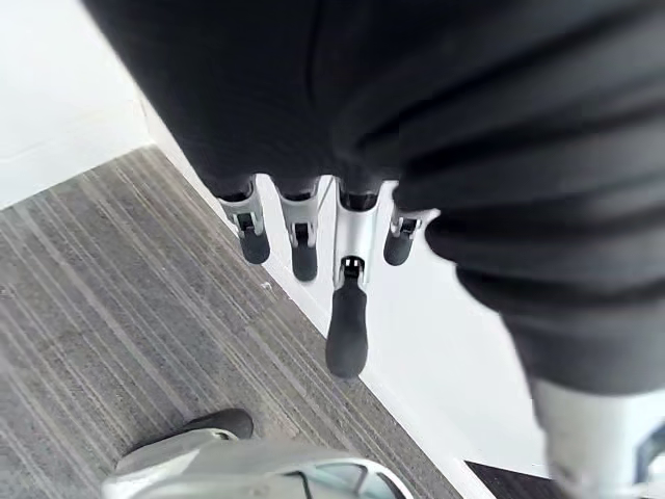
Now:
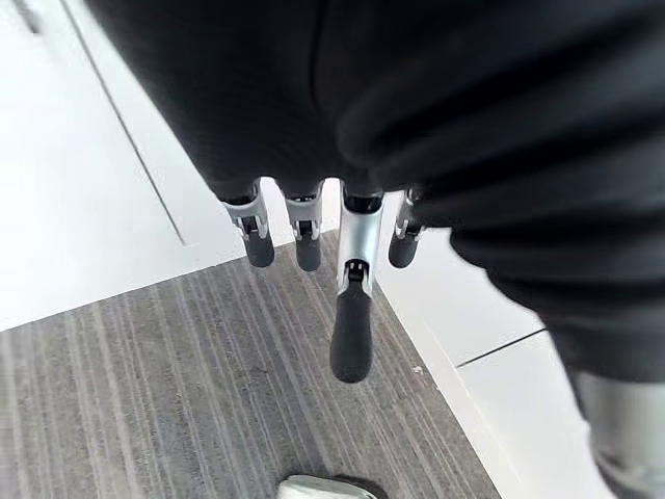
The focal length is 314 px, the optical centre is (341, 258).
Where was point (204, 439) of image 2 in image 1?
[16, 426]
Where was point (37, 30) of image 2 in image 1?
out of view
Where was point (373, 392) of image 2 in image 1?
[221, 320]
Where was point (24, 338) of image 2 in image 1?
out of view
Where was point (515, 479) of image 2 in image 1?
hidden
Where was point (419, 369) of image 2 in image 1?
[267, 284]
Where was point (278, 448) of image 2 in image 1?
[117, 409]
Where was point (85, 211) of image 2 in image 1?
out of view
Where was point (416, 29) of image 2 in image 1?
on the gripper
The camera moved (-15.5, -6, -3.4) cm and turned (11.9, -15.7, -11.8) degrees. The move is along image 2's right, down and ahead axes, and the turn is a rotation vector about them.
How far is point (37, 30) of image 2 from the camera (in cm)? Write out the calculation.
Match in image 1: out of view, so can't triangulate
Depth ≈ 24.5 cm
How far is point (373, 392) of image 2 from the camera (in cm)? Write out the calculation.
Match in image 1: (221, 320)
Lens distortion: small
With the camera's turn undone = (221, 320) rotated by (-11.9, 15.7, 11.8) degrees = (292, 367)
Disparity in x = 292 − 373 = -81 px
Pixels from centre = 292 − 341 = -49 px
Depth = (focal length × move right − pixels from centre × move ahead) / disparity = (314 × (-15.5) − (-49) × (-3.4)) / (-81) = (-4867 − 166.6) / (-81) = -5033.6 / (-81) = 62.1 cm
